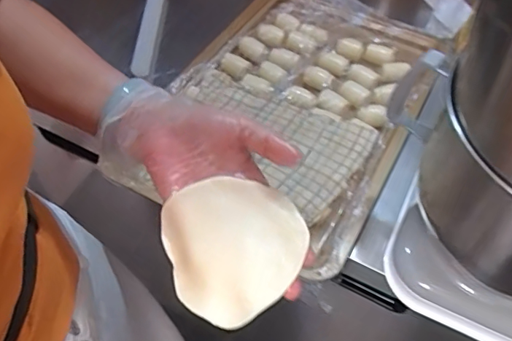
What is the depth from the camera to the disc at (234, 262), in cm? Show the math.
Edges: (232, 177), (232, 330)
Physical size across the view ≈ 10.8 cm
Apparent size = 330 - 177 = 153 px
Focal length ≈ 480 px
Depth = focal length × physical size / apparent size = 480 × 10.8 / 153 = 33.9 cm
